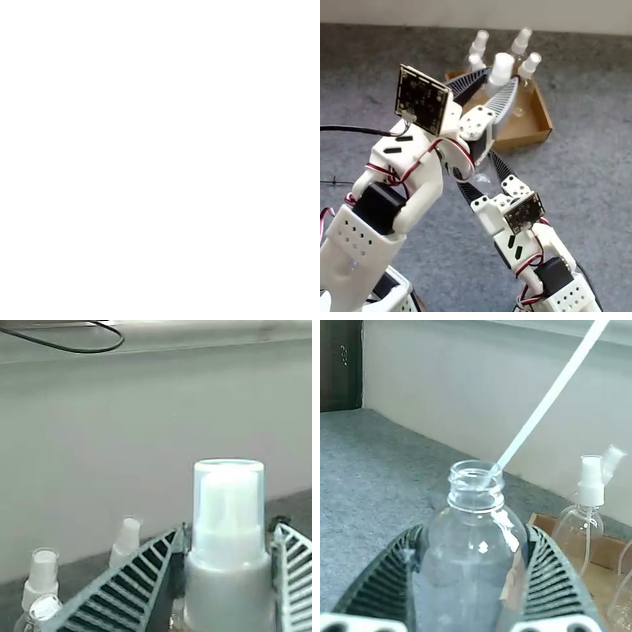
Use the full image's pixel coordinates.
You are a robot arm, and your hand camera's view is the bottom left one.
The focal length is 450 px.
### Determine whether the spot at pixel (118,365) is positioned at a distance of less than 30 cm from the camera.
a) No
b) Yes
a

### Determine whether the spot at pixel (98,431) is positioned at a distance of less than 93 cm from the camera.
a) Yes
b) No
a

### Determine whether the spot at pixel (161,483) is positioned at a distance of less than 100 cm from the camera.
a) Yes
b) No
a

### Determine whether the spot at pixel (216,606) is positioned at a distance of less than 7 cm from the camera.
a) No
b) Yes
a

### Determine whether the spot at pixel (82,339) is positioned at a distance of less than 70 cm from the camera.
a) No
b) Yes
b

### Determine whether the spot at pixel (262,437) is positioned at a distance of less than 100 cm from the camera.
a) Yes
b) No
a

